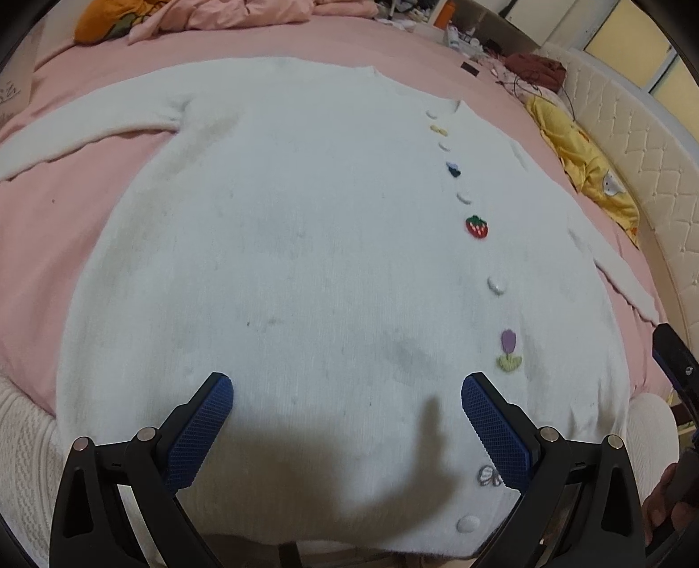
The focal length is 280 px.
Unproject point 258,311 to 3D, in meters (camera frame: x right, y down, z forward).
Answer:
(-0.045, 0.013, 0.131)

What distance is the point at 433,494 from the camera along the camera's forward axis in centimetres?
10.6

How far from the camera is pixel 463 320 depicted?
15.9 centimetres

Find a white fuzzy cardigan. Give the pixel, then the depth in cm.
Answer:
(302, 243), 15.6 cm

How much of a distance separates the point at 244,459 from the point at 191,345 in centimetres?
5.8

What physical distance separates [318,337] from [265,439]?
0.183ft

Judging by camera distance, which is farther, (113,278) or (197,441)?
(113,278)

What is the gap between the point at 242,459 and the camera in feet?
0.309

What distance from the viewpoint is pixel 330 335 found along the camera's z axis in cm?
13.7

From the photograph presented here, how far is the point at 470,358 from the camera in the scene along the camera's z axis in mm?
149

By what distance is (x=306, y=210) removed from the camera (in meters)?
0.166

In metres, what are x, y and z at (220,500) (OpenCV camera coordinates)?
(-0.055, 0.092, 0.080)

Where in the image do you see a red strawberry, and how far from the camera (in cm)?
[477,226], 19.9 cm

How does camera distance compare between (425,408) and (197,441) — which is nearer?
(197,441)

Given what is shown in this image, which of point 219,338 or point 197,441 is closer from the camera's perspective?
point 197,441

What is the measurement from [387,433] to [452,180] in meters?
0.215

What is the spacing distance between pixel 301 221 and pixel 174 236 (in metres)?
0.077

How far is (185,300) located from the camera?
12.0 centimetres

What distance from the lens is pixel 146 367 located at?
0.099 metres
